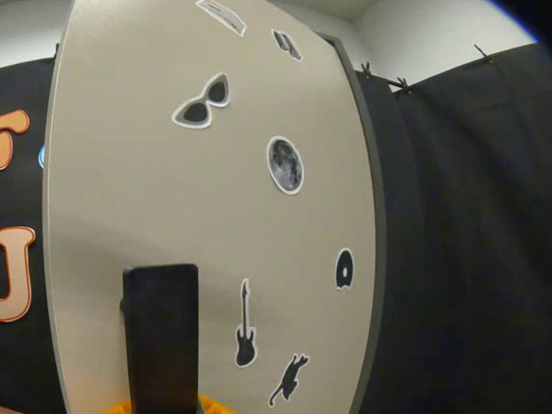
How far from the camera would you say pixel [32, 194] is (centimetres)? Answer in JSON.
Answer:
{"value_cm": 66.1}
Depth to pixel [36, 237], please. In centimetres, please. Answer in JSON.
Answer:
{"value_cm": 63.8}
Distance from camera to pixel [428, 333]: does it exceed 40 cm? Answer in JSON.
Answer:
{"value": true}
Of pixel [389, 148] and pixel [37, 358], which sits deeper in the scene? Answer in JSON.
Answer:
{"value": "pixel [389, 148]"}
